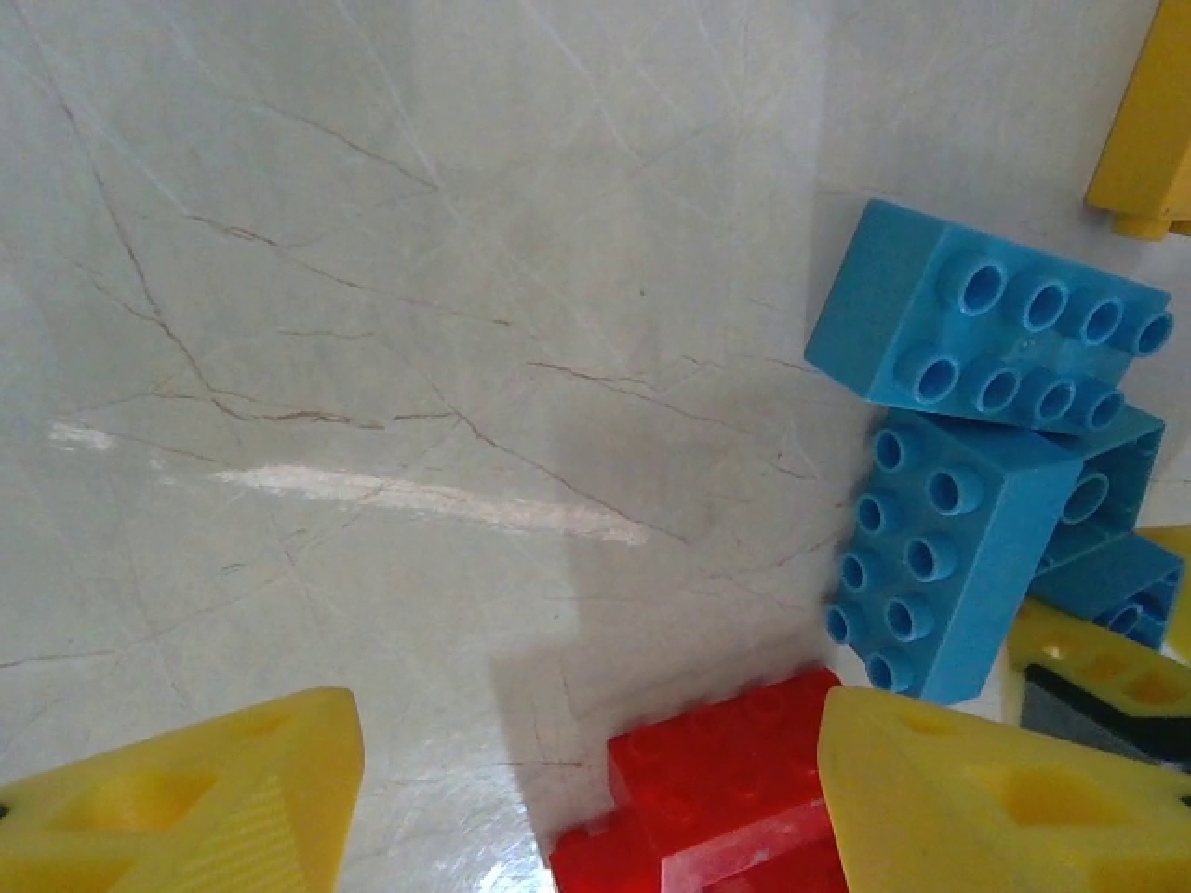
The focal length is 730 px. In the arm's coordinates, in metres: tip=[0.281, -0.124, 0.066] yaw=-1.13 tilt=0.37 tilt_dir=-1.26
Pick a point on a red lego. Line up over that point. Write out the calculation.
Red lego: pixel (717, 791)
Where the gripper would land: (487, 517)
Offset right in the picture ≈ 0.041 m
Offset up in the picture ≈ -0.070 m
Picture right, in the arm's axes = (cos(yaw), sin(yaw)) = (cos(-1.13), sin(-1.13)) = (0.427, -0.904)
Picture up, in the arm's axes = (-sin(yaw), cos(yaw)) = (0.904, 0.427)
Move = offset right * picture right + offset up * picture up = 0.041 * (0.427, -0.904) + (-0.070) * (0.904, 0.427) = (-0.046, -0.067) m
Goal = tip + move = (0.281, -0.124) + (-0.046, -0.067) = (0.235, -0.191) m
Distance to move = sqrt((-0.046)^2 + (-0.067)^2) = 0.081 m
Lined up already (within 0.02 m)? 0.081 >= 0.02, so no
